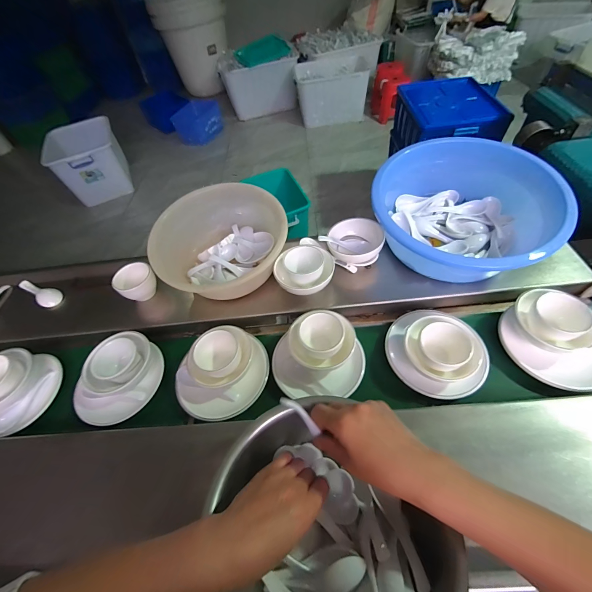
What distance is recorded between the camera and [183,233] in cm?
62.7

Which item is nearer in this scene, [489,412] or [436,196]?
[489,412]

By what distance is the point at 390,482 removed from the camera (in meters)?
0.255

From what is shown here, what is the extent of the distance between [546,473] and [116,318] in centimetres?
78.0

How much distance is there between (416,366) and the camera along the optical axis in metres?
0.477

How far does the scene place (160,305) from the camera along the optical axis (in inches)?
24.37

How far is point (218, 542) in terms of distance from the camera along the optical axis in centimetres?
24.3

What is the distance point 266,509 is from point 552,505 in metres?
0.361

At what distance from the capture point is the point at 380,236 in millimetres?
606

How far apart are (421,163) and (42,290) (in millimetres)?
894

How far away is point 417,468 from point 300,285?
36.7 cm

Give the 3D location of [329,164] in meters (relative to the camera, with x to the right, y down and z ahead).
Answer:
(0.290, -1.124, 2.483)

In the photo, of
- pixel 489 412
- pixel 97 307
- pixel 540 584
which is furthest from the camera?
pixel 97 307

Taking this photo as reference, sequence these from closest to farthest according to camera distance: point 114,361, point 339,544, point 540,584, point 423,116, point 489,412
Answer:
1. point 540,584
2. point 339,544
3. point 489,412
4. point 114,361
5. point 423,116

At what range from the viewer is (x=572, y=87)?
41.73 inches

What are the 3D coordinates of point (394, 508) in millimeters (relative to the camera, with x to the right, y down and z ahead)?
(112, 241, 329)

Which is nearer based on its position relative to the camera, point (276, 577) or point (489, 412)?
point (276, 577)

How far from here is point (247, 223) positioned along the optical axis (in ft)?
2.223

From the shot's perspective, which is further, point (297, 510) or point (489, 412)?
point (489, 412)

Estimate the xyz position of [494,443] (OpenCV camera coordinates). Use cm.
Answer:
(27.1, 20.1, 39.6)

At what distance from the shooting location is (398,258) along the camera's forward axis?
23.71 inches

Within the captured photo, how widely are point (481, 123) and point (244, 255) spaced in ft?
4.608

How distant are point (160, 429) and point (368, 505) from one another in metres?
0.324
